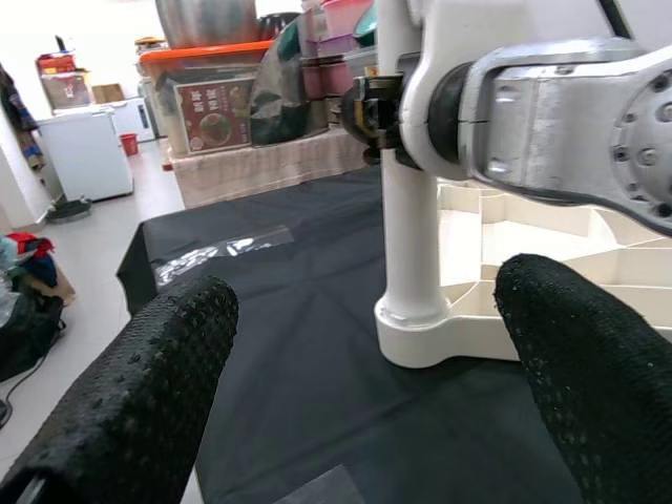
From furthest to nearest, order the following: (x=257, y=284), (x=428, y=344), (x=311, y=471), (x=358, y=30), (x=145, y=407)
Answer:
(x=358, y=30), (x=257, y=284), (x=428, y=344), (x=311, y=471), (x=145, y=407)

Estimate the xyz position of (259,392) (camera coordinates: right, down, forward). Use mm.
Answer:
(-55, 100, 296)

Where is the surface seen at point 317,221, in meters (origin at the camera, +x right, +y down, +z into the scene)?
(-0.030, -0.036, 0.579)

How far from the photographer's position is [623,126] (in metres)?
0.13

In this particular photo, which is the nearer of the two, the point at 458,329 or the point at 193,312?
the point at 193,312

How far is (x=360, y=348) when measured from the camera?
327 mm

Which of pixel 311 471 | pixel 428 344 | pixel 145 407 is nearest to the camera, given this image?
pixel 145 407

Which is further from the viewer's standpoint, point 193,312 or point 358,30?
point 358,30

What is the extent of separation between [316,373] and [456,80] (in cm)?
21.3

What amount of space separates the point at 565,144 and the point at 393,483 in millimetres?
183

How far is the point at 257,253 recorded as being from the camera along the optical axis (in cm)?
50.6

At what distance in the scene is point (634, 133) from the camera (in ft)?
0.41

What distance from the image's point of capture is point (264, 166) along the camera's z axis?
124.0 centimetres

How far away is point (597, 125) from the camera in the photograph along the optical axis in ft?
0.43

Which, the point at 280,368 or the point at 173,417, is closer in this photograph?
the point at 173,417

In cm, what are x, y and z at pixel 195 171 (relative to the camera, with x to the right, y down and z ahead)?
(-39.5, -20.9, 118.1)

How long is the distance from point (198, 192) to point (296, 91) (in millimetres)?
428

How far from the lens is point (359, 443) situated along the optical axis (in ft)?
0.81

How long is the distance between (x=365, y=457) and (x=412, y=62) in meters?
0.21

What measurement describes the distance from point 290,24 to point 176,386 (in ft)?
4.34

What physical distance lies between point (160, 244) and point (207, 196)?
2.198ft

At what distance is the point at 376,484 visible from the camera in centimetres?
22.3

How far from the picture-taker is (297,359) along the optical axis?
0.32m
